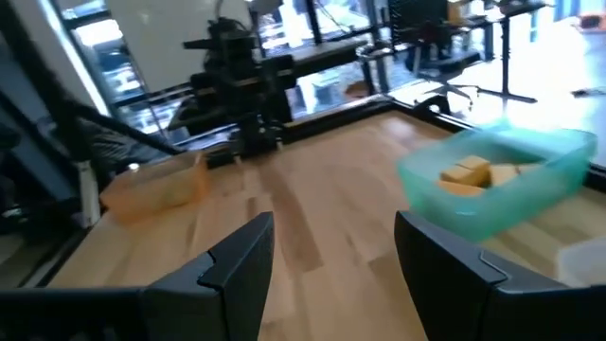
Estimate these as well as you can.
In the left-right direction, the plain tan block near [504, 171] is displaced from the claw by 24.0 cm to the right.
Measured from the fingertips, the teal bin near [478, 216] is 24.8 cm away.
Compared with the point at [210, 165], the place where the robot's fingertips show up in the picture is lower.
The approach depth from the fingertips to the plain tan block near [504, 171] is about 27.2 cm.
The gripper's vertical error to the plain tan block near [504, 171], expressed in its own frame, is 8.3 cm down.
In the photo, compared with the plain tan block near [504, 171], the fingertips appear lower.
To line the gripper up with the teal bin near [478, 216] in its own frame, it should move 15.6 cm to the right and 9.2 cm down.
